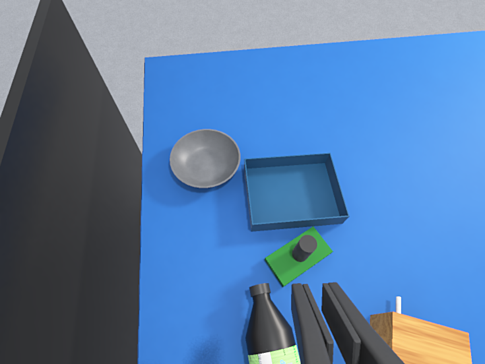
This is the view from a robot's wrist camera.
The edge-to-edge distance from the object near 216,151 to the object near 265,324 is 177 millimetres.
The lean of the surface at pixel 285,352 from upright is 65°.
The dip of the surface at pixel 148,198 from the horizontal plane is 0°.
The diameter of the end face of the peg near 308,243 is 26 millimetres.
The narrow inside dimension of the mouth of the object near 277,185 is 125 millimetres.
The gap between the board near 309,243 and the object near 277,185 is 4 millimetres.
